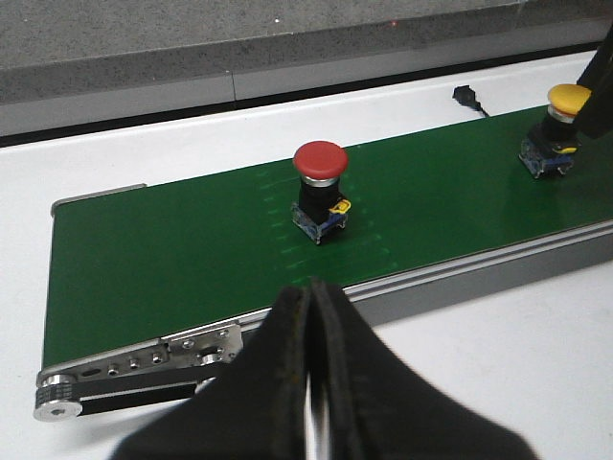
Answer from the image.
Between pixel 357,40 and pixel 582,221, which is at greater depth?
Pixel 357,40
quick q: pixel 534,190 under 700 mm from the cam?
Yes
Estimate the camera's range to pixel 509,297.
412 mm
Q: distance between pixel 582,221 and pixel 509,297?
87 mm
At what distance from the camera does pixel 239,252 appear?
364 mm
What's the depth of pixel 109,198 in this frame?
402 mm
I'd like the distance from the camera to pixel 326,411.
92 mm
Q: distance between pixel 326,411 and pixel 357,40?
535 mm
